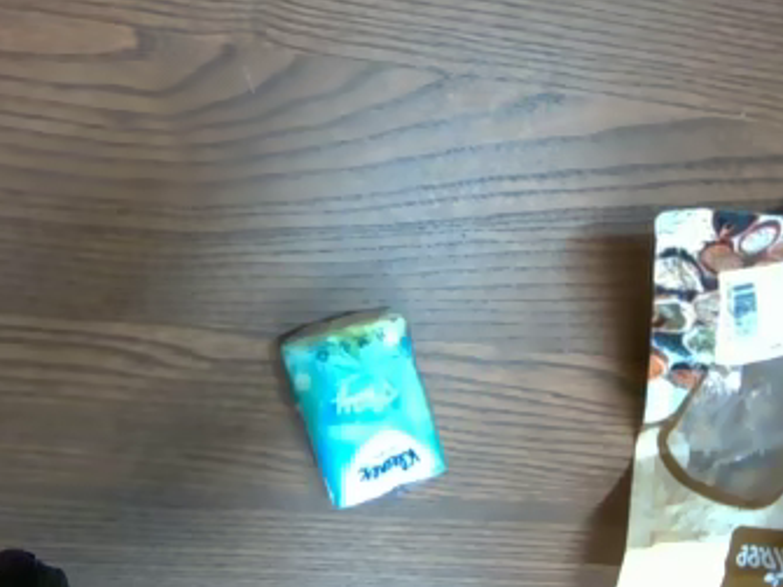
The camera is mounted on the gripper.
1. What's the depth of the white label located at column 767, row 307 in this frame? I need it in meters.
0.326 meters
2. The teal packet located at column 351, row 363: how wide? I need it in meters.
0.049 meters
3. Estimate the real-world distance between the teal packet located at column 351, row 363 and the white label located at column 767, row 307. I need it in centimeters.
18.0 centimeters
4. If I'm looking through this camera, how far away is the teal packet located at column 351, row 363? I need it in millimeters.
310 millimeters
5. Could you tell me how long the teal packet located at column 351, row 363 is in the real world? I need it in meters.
0.075 meters
